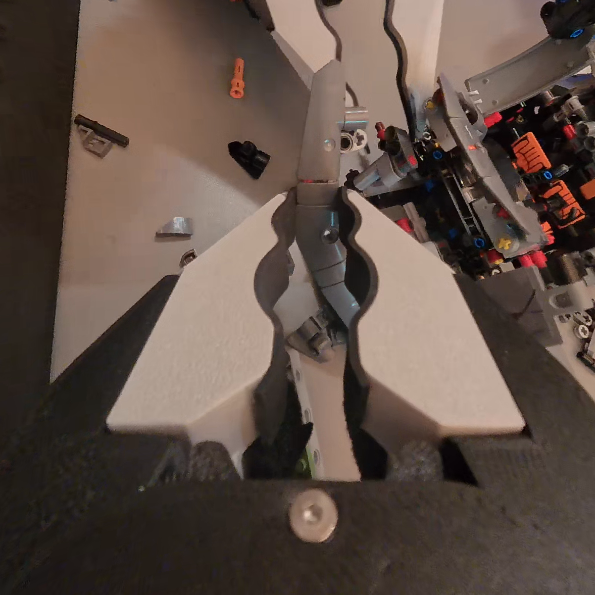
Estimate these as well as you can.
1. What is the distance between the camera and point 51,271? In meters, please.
0.165 m
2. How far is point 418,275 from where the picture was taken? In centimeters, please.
9.3 cm
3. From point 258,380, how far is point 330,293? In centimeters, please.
8.5 cm
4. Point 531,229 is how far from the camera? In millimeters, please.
149 mm
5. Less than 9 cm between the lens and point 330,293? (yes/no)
no
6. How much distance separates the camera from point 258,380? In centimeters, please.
7.3 cm
